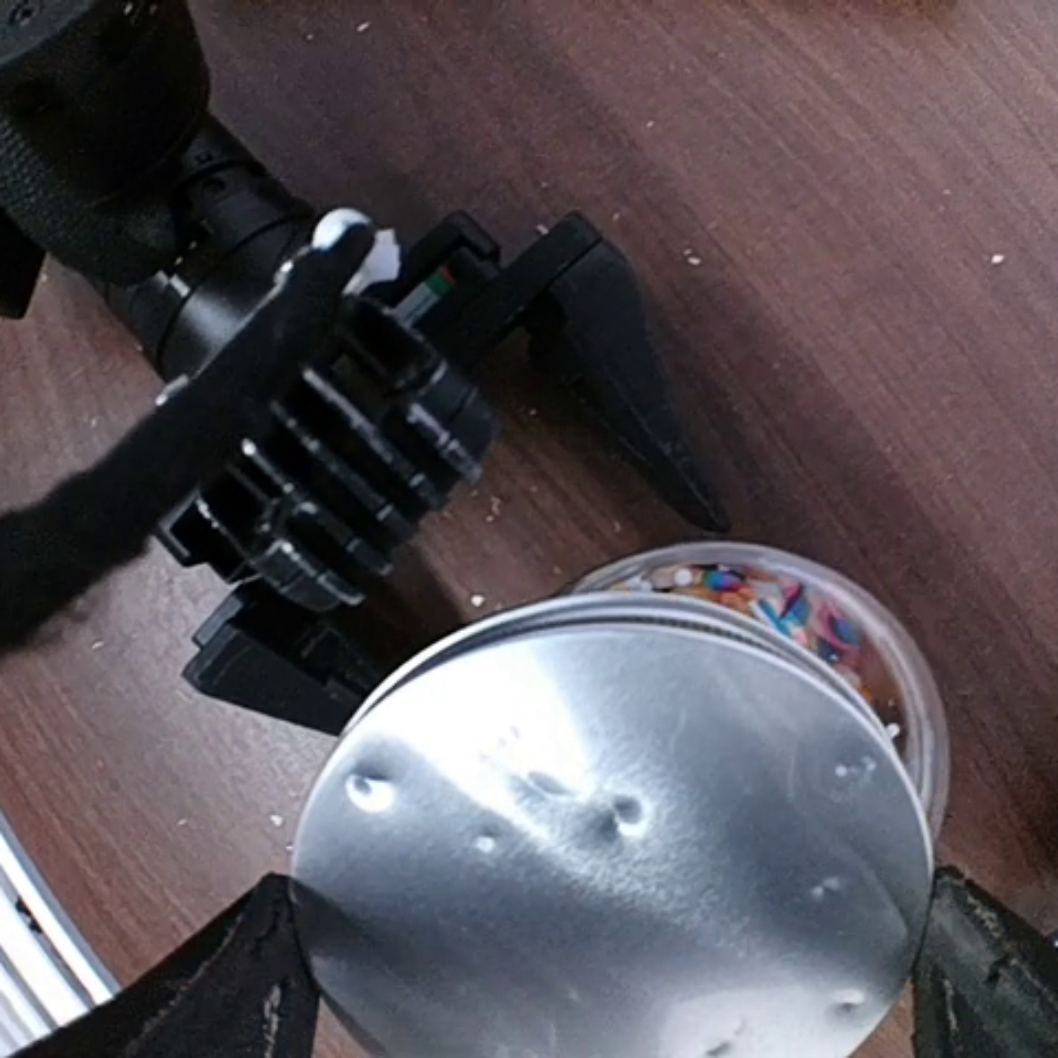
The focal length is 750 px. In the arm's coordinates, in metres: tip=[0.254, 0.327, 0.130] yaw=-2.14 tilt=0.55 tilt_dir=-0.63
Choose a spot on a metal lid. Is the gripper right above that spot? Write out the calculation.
Metal lid: at (605, 836)
Going straight down, the gripper lands at: (611, 924)
Offset right in the image: about -0.001 m
Offset up in the image: about 0.016 m
Image right, in the arm's axes = (cos(yaw), sin(yaw)) = (cos(-2.14), sin(-2.14)) = (-0.539, -0.842)
Image up, in the arm's axes = (-sin(yaw), cos(yaw)) = (0.842, -0.539)
Move = offset right * image right + offset up * image up = -0.001 * (-0.539, -0.842) + 0.016 * (0.842, -0.539) = (0.014, -0.008) m
Target = tip + move = (0.254, 0.327) + (0.014, -0.008) = (0.268, 0.319) m
Distance to move = sqrt(0.014^2 + (-0.008)^2) = 0.016 m
Lined up (within 0.02 m)? 0.016 < 0.02, so yes
